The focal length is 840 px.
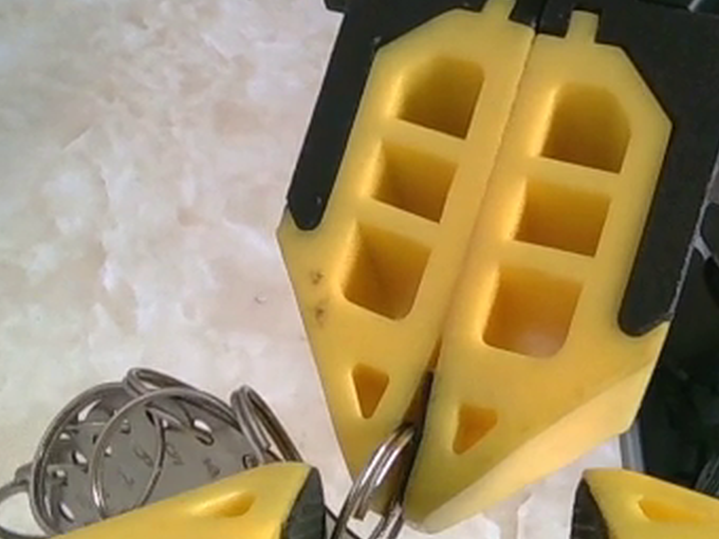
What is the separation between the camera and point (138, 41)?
19.48 inches

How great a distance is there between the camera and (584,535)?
8.7 cm

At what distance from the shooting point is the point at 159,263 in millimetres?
409

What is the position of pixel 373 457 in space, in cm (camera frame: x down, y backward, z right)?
(2.2, -10.2, 0.2)

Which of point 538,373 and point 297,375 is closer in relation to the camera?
point 538,373

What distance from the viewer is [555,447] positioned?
103 mm

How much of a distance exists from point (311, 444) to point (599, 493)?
30.7cm

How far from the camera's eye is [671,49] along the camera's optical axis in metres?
0.10

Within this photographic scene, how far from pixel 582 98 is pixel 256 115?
0.41 metres

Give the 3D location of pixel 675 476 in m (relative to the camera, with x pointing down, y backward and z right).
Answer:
(0.111, -0.440, 0.170)

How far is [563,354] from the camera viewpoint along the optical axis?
9.7 cm

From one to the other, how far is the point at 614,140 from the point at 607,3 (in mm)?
17

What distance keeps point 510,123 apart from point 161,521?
0.194ft

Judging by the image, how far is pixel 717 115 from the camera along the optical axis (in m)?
0.09

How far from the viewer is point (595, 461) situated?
1.420 feet

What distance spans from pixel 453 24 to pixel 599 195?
3.0cm

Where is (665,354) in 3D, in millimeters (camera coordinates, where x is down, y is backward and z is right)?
(50, -477, 179)

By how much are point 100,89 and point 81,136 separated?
3.8 centimetres

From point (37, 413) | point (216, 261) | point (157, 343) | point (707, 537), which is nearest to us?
point (707, 537)

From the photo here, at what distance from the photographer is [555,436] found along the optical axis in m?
0.10

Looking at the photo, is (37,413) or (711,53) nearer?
(711,53)

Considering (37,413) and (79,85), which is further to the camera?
(79,85)

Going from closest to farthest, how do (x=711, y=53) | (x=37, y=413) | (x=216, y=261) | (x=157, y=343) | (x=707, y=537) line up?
(x=707, y=537) → (x=711, y=53) → (x=37, y=413) → (x=157, y=343) → (x=216, y=261)
